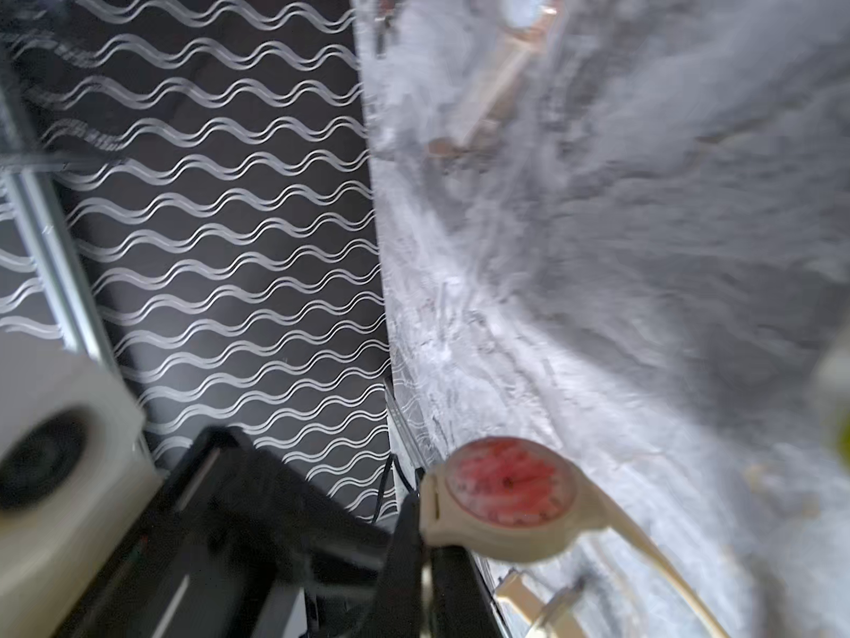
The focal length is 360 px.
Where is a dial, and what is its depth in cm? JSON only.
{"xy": [510, 481], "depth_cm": 7.8}
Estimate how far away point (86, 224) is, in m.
0.45
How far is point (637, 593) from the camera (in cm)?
14.6
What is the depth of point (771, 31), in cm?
7.9
